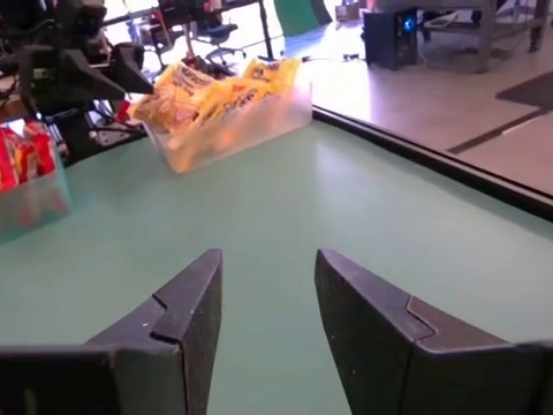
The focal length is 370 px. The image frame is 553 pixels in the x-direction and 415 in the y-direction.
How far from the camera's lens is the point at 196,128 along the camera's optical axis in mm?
516

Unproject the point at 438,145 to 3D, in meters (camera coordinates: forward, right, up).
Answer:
(2.177, 0.904, 0.347)

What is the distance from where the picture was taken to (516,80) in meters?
2.716

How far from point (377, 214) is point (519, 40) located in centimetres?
383.5

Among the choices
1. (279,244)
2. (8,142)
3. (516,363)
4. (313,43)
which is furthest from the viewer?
(313,43)

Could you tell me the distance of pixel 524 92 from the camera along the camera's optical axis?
2534 millimetres

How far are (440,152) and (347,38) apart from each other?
436.7 centimetres

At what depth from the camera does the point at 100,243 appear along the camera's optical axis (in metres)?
0.425

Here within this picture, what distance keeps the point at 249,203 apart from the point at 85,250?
0.655 feet

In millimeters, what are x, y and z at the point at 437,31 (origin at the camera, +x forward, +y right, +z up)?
(3284, 1364, 1500)

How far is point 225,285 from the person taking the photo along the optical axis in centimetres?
33.2

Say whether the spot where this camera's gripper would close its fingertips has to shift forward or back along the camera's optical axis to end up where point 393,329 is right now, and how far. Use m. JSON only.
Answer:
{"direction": "back", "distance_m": 0.042}

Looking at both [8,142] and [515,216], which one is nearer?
[515,216]

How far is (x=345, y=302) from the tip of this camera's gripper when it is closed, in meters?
0.026

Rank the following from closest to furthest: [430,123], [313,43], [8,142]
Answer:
[8,142] < [430,123] < [313,43]

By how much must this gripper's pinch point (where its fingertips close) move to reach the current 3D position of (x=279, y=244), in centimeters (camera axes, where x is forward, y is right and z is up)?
(25.7, 0.1, -1.9)

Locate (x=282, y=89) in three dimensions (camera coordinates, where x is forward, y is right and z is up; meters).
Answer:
(0.582, 0.009, 0.184)

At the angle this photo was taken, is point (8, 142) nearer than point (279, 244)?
No

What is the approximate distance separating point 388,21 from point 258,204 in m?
3.433

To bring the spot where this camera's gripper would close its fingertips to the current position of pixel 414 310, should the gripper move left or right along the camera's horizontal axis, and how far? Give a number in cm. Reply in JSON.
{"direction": "right", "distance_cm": 2.5}

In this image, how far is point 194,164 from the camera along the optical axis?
21.35 inches

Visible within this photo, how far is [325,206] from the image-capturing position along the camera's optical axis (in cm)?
40.5

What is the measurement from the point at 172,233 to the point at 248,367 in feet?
0.669

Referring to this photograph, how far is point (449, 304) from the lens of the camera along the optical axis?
27.5cm

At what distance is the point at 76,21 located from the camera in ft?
1.381

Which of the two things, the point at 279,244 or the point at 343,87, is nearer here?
the point at 279,244

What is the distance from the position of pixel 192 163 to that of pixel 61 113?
26.6cm
